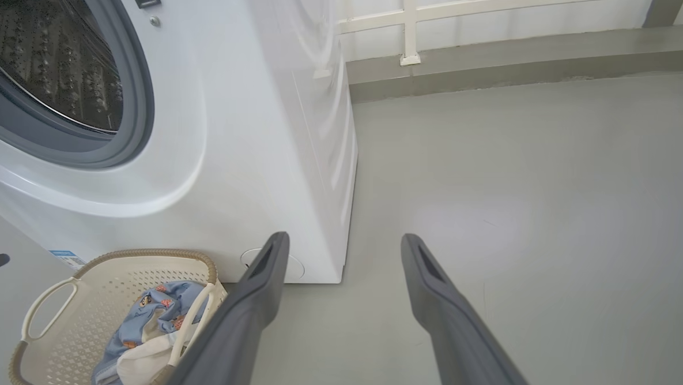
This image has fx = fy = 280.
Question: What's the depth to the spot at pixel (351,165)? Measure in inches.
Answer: Roughly 25.3 in

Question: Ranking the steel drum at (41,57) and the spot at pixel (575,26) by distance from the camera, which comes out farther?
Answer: The spot at pixel (575,26)

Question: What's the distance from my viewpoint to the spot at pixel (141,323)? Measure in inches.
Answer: Roughly 15.8 in

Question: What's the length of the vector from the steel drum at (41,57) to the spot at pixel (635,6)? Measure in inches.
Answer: Roughly 62.5 in

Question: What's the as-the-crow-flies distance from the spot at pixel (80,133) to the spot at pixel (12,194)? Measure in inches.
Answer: Roughly 6.0 in

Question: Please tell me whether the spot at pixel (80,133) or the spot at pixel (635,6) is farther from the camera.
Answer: The spot at pixel (635,6)

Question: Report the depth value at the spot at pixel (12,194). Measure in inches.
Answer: Roughly 15.5 in

